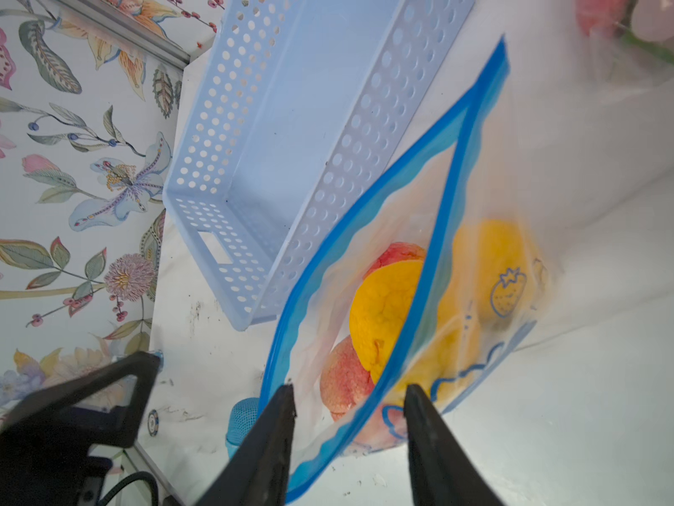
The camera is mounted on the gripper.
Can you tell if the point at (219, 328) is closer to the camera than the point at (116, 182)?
Yes

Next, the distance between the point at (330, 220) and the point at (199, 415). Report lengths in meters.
0.380

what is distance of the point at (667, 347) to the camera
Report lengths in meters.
0.146

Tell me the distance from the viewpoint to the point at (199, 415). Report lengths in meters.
0.437

